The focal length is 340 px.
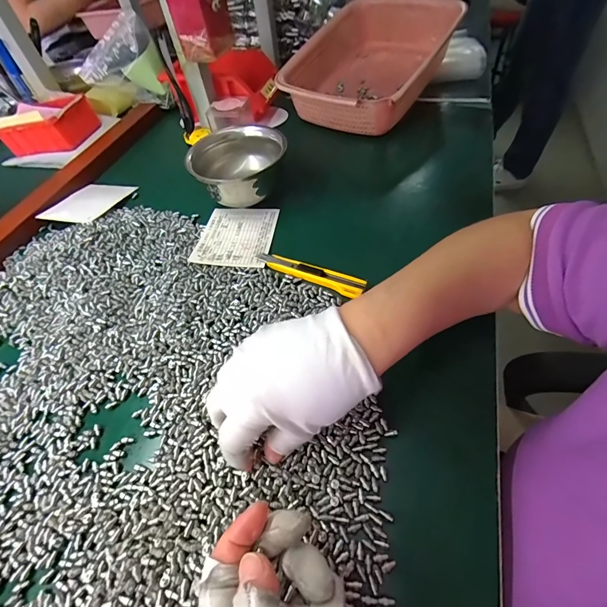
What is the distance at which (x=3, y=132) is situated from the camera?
551 mm

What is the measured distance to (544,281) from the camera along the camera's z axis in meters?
0.253

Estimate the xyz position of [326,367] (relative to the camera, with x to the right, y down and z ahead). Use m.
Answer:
(0.014, 0.038, 0.203)

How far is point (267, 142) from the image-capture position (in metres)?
0.453

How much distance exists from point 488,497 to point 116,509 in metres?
0.292

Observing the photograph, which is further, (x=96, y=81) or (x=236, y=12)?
(x=236, y=12)

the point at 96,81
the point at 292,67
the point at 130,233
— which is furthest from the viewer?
the point at 292,67

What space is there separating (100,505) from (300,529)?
166 mm

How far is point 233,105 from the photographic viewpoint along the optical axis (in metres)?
0.522

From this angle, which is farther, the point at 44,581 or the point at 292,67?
the point at 292,67

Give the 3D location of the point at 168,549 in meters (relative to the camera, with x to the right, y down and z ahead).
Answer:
(-0.090, 0.164, 0.225)

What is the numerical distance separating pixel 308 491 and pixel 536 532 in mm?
144

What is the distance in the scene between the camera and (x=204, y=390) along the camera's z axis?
0.299m

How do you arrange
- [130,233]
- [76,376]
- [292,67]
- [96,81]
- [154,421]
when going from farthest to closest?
1. [292,67]
2. [96,81]
3. [130,233]
4. [76,376]
5. [154,421]

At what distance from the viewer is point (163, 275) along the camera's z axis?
15.20 inches

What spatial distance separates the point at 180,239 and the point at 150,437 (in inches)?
9.34

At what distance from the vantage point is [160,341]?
330mm

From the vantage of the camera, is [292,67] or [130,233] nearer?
[130,233]

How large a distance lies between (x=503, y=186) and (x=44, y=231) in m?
1.904

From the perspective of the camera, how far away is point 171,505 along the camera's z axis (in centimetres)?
24.4

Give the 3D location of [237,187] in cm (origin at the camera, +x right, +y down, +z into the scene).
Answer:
(-7.9, -13.9, 40.4)

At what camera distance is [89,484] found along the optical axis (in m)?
0.258

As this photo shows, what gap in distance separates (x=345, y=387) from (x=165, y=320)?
0.708ft
